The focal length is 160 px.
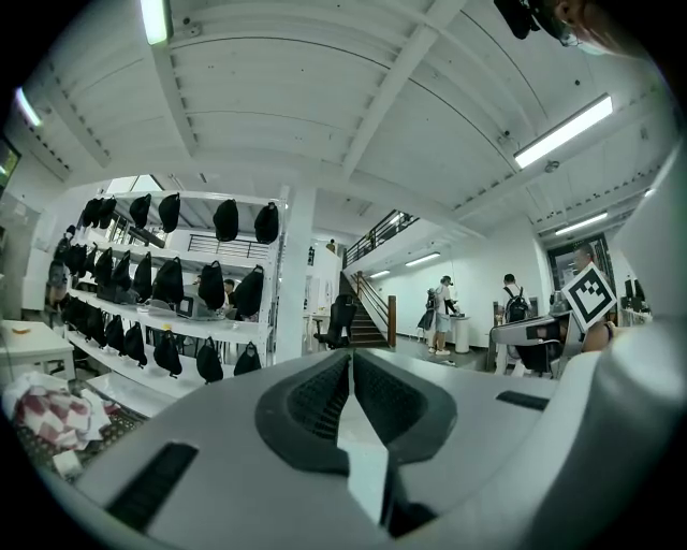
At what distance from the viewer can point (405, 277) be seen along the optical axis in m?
5.192

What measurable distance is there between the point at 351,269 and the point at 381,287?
1.395 meters

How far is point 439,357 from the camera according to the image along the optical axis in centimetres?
255.9

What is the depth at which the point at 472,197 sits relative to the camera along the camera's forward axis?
2.006 metres

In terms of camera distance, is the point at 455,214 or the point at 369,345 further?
the point at 369,345

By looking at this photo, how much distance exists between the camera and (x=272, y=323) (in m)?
1.300

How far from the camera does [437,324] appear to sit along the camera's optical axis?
9.265 ft

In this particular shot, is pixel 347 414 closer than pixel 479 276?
Yes

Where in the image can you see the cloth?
(67,415)

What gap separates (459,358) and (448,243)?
270.3 centimetres

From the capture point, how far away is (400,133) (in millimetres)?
1282

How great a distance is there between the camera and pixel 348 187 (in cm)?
182.4

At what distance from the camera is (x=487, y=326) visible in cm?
260.3

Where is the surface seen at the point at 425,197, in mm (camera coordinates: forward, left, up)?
(2198, -1218, 1142)

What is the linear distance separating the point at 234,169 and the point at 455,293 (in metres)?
4.698

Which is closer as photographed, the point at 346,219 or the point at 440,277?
the point at 440,277

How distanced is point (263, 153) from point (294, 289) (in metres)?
1.586

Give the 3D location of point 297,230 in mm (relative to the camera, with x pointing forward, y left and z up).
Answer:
(1464, 449, 391)
